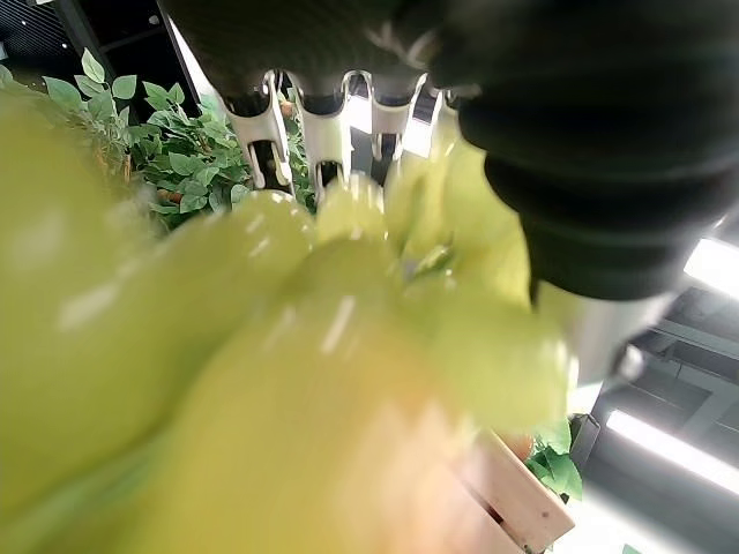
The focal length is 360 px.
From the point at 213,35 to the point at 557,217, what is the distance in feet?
0.27

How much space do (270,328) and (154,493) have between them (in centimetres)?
3.7

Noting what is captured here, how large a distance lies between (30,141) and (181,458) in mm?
84

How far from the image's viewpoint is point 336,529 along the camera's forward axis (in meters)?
0.08

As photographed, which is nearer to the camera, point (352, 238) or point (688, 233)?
point (688, 233)

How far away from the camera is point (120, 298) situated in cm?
7.4

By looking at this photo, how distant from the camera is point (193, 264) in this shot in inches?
3.28

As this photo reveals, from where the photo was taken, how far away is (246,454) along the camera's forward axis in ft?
0.24

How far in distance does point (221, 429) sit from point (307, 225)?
5.5cm

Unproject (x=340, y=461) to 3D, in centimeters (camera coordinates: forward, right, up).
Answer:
(7.4, -0.7, -3.3)

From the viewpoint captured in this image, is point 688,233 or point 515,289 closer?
point 688,233

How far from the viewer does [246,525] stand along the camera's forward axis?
2.74 inches

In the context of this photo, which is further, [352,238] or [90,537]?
[352,238]

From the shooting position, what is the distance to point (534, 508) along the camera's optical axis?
41.9 cm

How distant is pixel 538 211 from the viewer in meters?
0.07

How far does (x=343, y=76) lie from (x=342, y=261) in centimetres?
4.4

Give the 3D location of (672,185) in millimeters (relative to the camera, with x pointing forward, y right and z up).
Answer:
(56, 46, 17)

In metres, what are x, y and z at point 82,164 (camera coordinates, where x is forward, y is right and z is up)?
(0.092, -0.073, 0.033)

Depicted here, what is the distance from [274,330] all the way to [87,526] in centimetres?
4.6

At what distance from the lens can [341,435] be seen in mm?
76

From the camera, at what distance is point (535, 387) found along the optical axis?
0.278 ft
